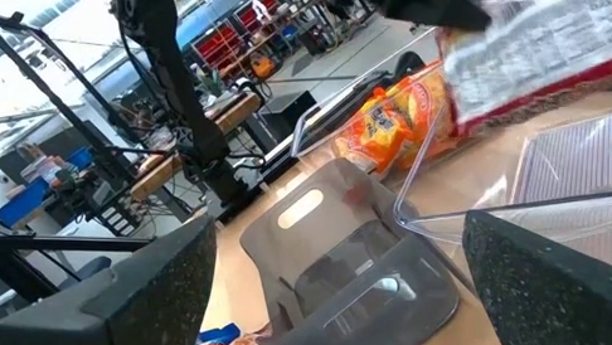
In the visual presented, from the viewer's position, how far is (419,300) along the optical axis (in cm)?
28.1

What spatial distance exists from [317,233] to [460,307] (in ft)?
0.63

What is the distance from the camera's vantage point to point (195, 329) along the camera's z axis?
9.0cm

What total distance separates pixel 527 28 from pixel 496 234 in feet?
0.92

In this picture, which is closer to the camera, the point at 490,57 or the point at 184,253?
the point at 184,253

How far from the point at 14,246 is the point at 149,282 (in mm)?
883

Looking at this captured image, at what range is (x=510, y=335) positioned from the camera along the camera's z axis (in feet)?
0.29

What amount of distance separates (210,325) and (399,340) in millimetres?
302

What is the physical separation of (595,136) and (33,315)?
41.9cm

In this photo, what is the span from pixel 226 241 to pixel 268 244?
0.949 ft

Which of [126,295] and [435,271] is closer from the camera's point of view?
[126,295]

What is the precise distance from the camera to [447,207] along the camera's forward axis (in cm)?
41.2

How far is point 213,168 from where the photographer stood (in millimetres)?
765

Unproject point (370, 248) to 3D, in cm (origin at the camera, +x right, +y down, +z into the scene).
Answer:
(6.9, 8.0, 43.4)

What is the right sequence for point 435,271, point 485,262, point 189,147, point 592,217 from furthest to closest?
point 189,147, point 435,271, point 592,217, point 485,262

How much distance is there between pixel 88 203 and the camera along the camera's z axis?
10.297 feet

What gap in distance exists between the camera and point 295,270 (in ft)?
1.50

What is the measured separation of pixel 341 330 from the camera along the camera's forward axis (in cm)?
26.3

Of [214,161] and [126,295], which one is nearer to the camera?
[126,295]

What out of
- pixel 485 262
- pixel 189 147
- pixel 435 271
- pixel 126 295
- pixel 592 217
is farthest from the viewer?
pixel 189 147

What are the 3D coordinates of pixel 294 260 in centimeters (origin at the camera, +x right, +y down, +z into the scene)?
(-1.3, 9.7, 45.6)

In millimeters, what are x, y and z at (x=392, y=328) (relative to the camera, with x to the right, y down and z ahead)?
(59, 106, 281)

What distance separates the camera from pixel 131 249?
82.2 cm
